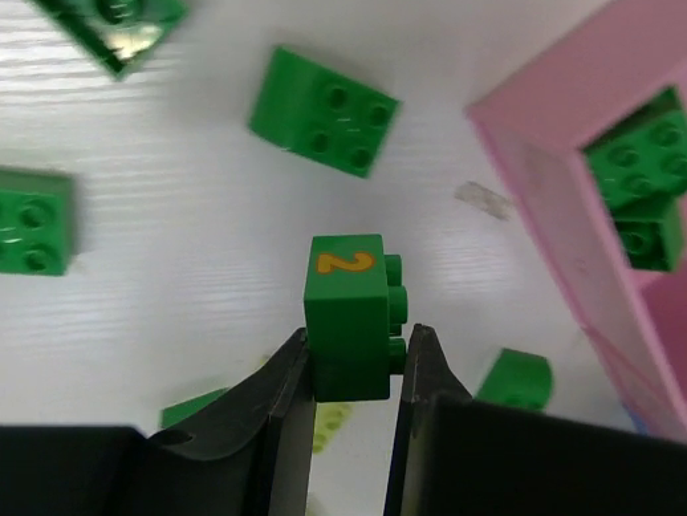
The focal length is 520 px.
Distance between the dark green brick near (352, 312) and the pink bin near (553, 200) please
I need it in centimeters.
10.9
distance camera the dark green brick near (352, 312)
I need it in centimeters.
12.0
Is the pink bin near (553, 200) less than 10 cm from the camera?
Nope.
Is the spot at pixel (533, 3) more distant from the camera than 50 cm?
Nope.
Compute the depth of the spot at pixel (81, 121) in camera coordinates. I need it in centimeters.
18.6
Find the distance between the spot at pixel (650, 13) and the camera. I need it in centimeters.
17.9
